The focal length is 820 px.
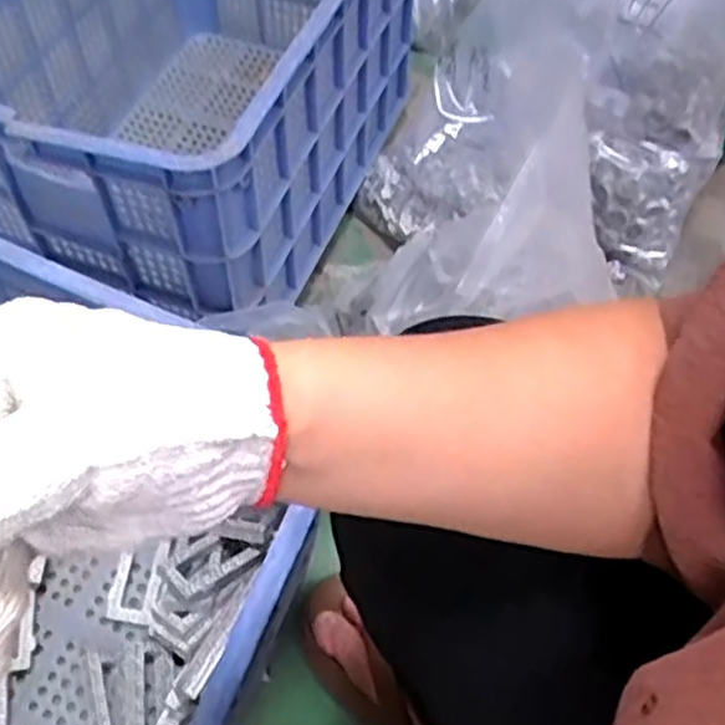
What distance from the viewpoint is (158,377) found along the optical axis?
0.794ft

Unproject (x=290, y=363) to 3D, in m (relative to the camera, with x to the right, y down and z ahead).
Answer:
(-0.023, 0.000, 0.260)

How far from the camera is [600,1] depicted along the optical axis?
843 mm

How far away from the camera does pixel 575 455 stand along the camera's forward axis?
28.6cm

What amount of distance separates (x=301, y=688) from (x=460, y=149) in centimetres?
60.8

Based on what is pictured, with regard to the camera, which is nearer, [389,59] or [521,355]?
[521,355]

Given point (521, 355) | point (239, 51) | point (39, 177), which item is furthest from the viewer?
point (239, 51)

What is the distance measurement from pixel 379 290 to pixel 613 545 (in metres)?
0.555

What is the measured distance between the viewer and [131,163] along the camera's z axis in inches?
24.27

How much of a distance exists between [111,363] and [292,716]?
553 mm

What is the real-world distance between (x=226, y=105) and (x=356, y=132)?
221mm

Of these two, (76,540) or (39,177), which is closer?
(76,540)

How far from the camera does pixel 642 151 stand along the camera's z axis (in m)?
0.953

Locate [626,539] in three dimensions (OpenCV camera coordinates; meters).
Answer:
(0.098, 0.066, 0.316)

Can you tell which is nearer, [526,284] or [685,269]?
[526,284]

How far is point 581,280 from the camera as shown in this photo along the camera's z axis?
30.35 inches

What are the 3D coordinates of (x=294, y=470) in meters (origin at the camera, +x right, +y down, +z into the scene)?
(-0.023, 0.035, 0.268)

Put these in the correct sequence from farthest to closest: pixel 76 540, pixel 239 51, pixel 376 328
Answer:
pixel 239 51 → pixel 376 328 → pixel 76 540

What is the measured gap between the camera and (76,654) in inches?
27.45

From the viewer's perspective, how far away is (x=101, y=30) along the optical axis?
36.87 inches

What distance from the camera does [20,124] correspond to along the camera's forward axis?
0.622m

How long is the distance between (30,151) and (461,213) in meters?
0.481

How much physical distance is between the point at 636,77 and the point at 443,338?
0.721 metres
